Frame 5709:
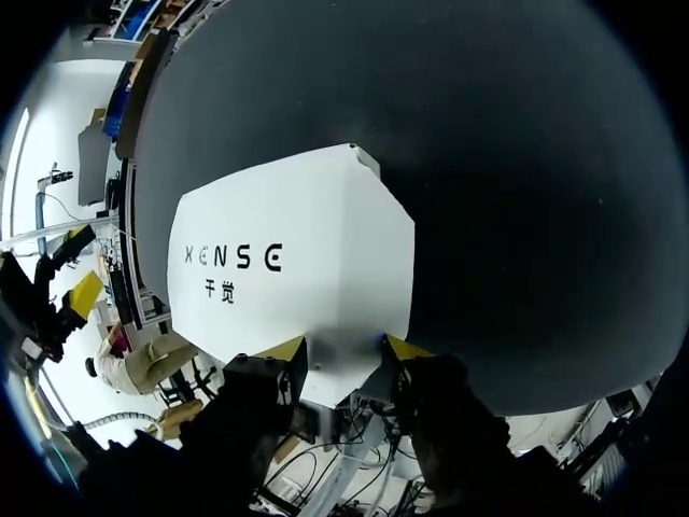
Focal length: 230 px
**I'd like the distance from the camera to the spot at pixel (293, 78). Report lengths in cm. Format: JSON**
{"result_cm": 15.3}

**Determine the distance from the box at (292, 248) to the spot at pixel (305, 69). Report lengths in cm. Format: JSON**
{"result_cm": 16.7}

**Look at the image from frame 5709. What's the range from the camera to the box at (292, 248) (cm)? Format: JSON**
{"result_cm": 11.5}

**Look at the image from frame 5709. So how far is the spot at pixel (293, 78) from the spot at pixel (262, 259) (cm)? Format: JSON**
{"result_cm": 16.7}

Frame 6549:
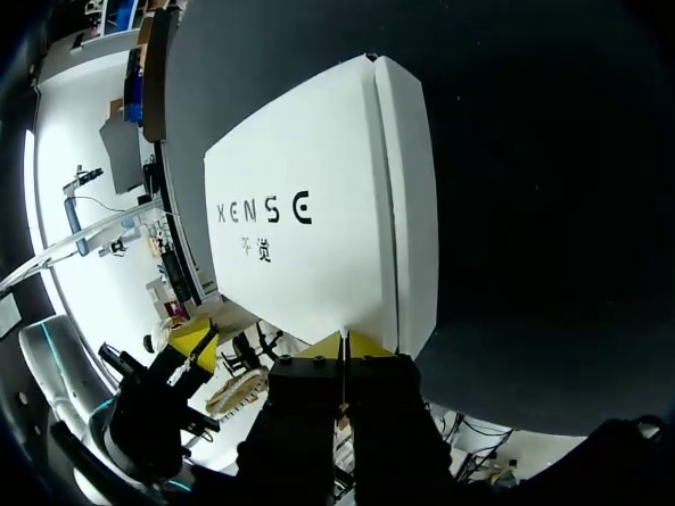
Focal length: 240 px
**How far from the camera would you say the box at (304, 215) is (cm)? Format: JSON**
{"result_cm": 10.2}

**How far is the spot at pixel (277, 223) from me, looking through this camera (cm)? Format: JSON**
{"result_cm": 11.8}

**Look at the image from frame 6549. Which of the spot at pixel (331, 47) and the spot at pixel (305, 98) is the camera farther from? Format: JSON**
{"result": "spot at pixel (331, 47)"}

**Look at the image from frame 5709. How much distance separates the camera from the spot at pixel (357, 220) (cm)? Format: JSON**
{"result_cm": 10.6}

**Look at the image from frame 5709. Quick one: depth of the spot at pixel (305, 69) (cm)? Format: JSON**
{"result_cm": 14.7}

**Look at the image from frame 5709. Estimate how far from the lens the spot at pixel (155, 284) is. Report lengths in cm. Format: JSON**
{"result_cm": 37.6}

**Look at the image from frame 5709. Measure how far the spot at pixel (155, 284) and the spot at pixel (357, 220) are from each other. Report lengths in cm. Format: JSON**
{"result_cm": 52.2}

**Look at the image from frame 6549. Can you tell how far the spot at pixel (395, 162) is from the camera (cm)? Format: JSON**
{"result_cm": 7.4}

